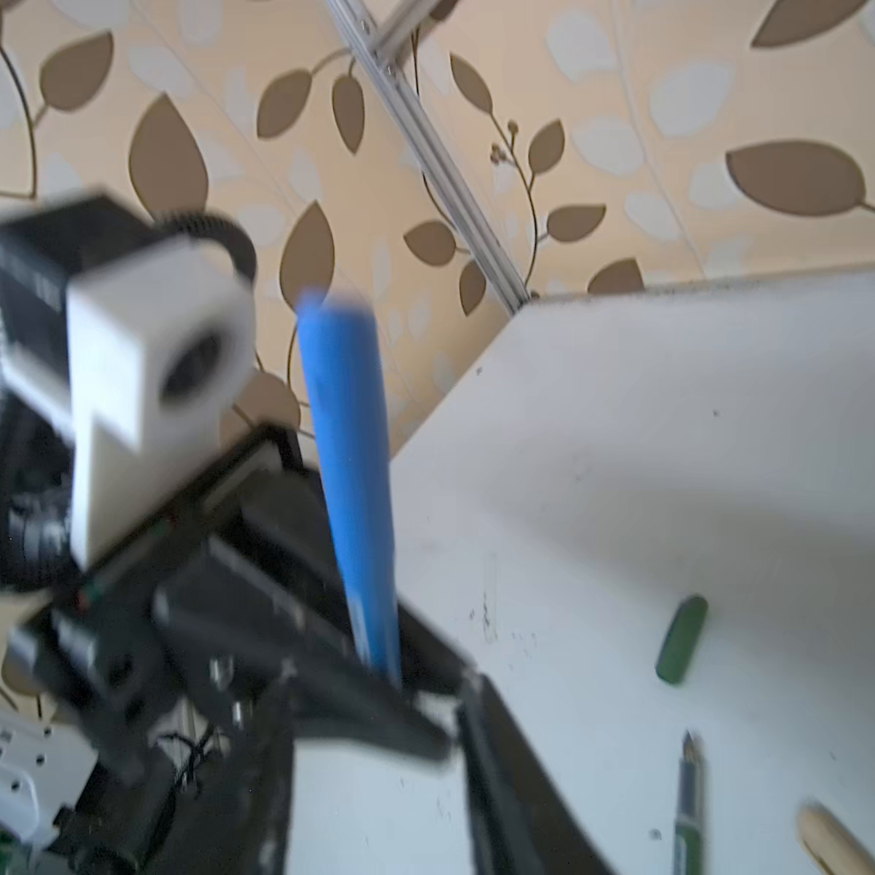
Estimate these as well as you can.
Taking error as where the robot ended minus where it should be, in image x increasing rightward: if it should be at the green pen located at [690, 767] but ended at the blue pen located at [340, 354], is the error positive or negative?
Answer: negative
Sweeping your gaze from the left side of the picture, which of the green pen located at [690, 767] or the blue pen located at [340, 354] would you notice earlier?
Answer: the blue pen
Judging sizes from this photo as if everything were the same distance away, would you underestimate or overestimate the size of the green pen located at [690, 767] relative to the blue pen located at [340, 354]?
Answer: underestimate
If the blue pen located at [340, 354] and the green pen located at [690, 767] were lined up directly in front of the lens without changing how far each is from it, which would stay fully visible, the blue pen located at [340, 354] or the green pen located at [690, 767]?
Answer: the blue pen
